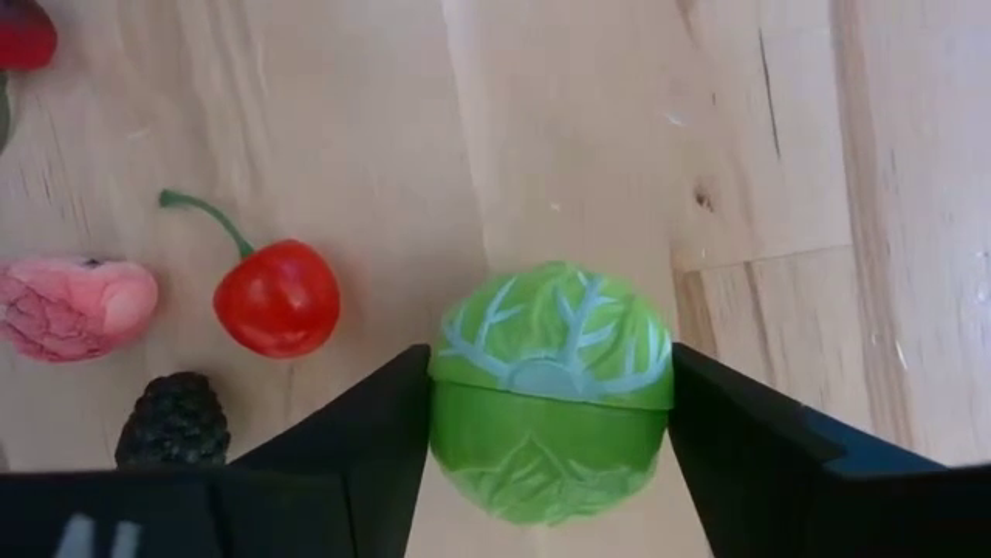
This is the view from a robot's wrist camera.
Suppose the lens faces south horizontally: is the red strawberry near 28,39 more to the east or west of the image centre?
east
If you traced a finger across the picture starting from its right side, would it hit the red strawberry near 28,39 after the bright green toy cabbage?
yes
